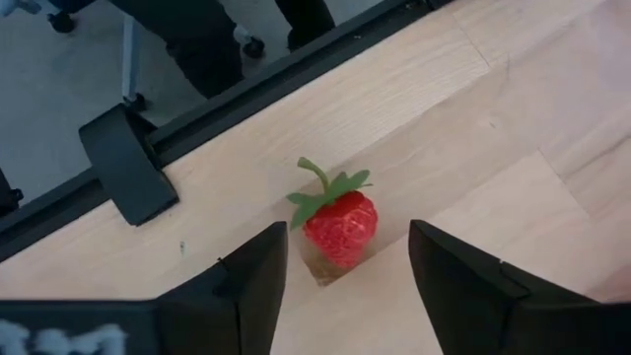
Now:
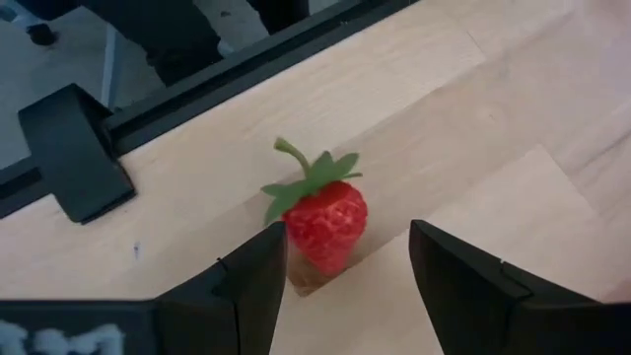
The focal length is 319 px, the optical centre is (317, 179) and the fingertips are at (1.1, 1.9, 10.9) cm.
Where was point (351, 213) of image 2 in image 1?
[363, 220]
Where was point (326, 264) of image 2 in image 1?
[342, 261]
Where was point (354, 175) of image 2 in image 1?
[366, 185]
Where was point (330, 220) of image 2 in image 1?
[345, 227]
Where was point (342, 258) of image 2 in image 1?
[355, 257]
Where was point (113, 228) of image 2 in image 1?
[162, 229]
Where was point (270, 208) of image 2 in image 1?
[295, 215]
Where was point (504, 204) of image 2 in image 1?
[501, 205]
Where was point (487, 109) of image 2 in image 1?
[488, 118]
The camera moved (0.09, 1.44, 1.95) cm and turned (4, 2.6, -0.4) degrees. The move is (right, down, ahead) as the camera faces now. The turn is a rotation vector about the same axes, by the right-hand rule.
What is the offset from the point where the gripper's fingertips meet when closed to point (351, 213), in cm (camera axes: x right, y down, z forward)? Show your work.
Match in image 1: (363, 220)
Lens distortion: small
Corrected for the turn = (363, 220) rotated by (-4, -2.6, 0.4) degrees = (348, 243)
Shift in y = 243 - 213 = 30 px
Pixels from centre = 243 - 179 = 64 px
Depth = (focal length × move down - pixels from centre × move ahead) / shift = (319 × 1.44 - 64 × 1.95) / 30 = (459.36 - 124.8) / 30 = 334.56 / 30 = 11.2 cm
Right of the camera = (x - centre x) × depth / focal length = (351 - 317) × 11.2 / 319 = 1.2 cm
Down from the camera = (y - centre y) × depth / focal length = (213 - 179) × 11.2 / 319 = 1.2 cm
From the fingertips = (right, down, depth) - fingertips = (1.2, 1.2, 11.2) - (1.1, 1.9, 10.9) = (0.1, -0.7, 0.3) cm
Between the fingers? yes
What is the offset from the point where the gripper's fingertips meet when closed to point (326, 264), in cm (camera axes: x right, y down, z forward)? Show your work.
Match in image 1: (342, 261)
Lens distortion: small
Corrected for the turn = (342, 261) rotated by (-4, -2.6, 0.4) degrees = (327, 285)
Shift in y = 285 - 264 = 21 px
Pixels from centre = 285 - 179 = 106 px
Depth = (focal length × move down - pixels from centre × move ahead) / shift = (319 × 1.44 - 106 × 1.95) / 21 = (459.36 - 206.7) / 21 = 252.66 / 21 = 12.0 cm
Right of the camera = (x - centre x) × depth / focal length = (326 - 317) × 12.0 / 319 = 0.3 cm
Down from the camera = (y - centre y) × depth / focal length = (264 - 179) × 12.0 / 319 = 3.2 cm
From the fingertips = (right, down, depth) - fingertips = (0.3, 3.2, 12.0) - (1.1, 1.9, 10.9) = (-0.8, 1.3, 1.1) cm
Between the fingers? maybe
